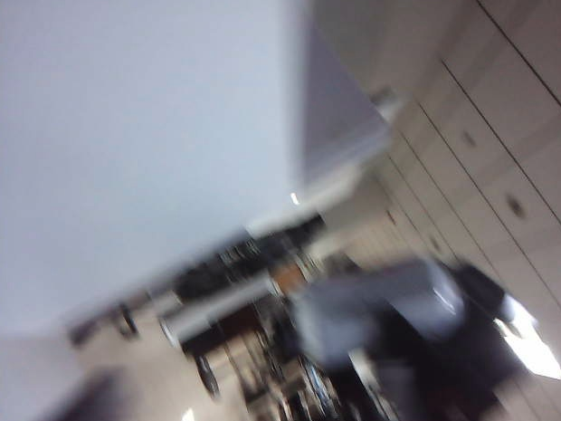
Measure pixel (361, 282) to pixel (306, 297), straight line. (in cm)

Around 4.3 cm.

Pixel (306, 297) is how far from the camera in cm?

Around 28.6 cm.

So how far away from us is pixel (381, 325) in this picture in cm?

Around 27.8 cm.

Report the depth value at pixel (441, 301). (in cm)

Around 28.2 cm.

